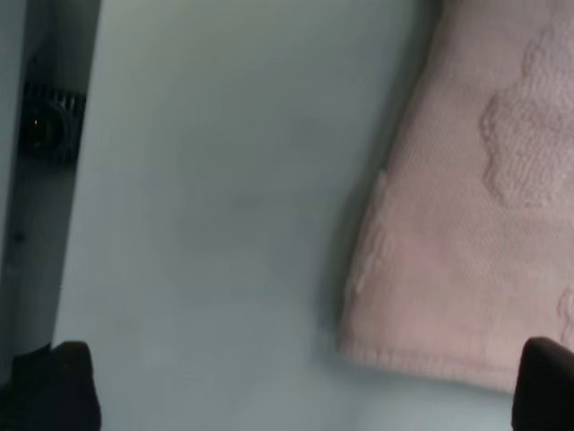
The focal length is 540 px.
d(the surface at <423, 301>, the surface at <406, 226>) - 0.023 m
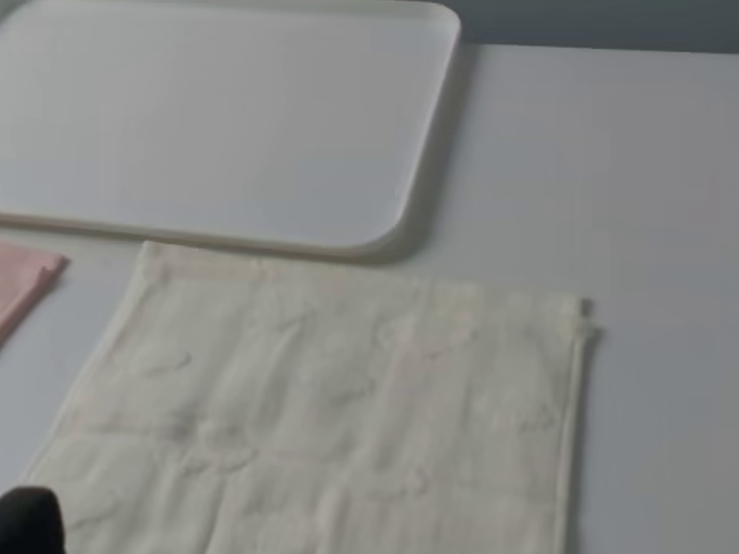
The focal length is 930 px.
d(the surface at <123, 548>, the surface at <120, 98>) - 0.357 m
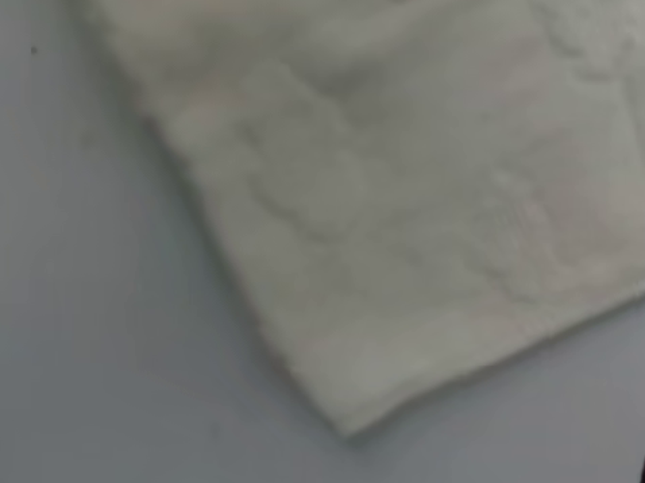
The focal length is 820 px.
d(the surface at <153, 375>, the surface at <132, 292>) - 0.029 m
